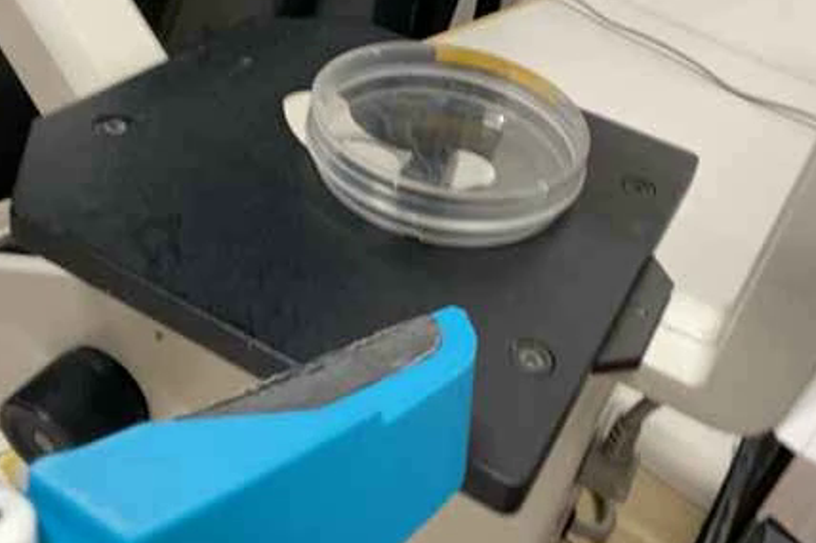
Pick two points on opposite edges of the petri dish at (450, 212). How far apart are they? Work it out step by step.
Actual size: about 9.1 cm
Opposite edges: (305, 117), (585, 174)
Size in the image = sqrt((585 - 305)^2 + (174 - 117)^2) = 286 px
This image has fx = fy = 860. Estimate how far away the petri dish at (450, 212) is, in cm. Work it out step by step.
Distance from the camera = focal length * actual size / size in the image = 860 * 9.1 / 286 = 27.4 cm
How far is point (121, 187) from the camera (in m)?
0.259
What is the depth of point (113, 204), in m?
0.252
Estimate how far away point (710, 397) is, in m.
0.243
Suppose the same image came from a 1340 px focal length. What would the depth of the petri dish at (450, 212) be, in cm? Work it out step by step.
Distance from the camera = focal length * actual size / size in the image = 1340 * 9.1 / 286 = 42.6 cm
